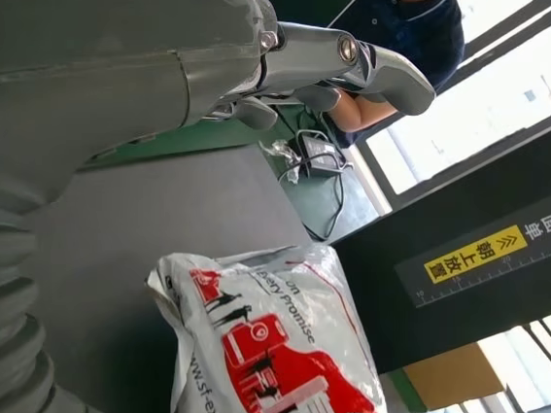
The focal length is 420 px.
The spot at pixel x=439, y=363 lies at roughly 58.3 cm from the camera.
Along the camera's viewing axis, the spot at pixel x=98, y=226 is 30.2 cm out.
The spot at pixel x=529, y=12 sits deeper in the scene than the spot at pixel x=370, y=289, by 202.6 cm.
